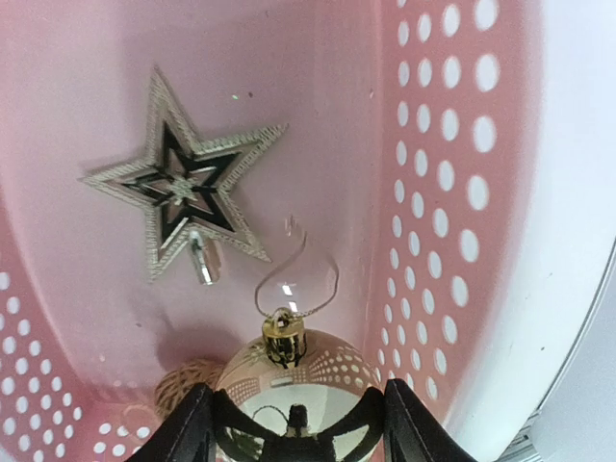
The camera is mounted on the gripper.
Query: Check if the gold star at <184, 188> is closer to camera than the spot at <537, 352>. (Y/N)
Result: Y
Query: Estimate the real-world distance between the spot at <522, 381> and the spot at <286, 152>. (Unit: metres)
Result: 0.272 m
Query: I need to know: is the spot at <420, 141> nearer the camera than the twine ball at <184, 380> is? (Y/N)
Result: Y
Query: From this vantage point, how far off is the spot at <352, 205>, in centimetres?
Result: 14.6 cm
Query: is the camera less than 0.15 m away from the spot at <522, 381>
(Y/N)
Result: N
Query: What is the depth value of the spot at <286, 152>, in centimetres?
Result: 13.3 cm
